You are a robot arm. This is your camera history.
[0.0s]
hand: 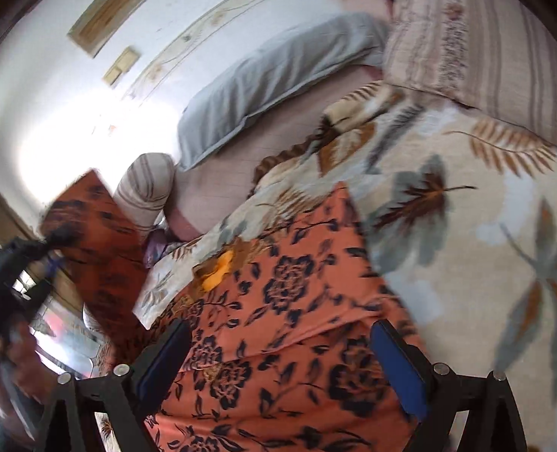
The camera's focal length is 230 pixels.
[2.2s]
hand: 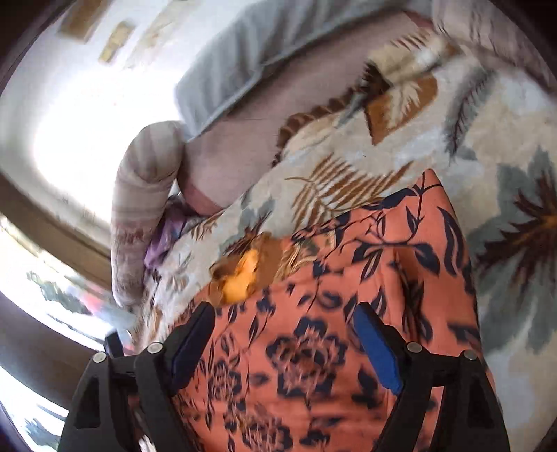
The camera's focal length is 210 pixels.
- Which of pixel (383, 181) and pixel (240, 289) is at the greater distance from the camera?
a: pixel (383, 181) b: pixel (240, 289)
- b
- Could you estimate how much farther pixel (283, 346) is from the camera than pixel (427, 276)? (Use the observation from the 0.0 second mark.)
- 2.6 centimetres.
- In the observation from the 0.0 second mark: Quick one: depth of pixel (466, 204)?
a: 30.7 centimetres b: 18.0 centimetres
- b
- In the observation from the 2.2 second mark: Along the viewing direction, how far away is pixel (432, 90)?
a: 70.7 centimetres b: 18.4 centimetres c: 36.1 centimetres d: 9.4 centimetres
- b
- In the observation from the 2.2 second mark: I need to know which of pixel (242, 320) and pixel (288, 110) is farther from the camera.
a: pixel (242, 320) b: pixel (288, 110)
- b
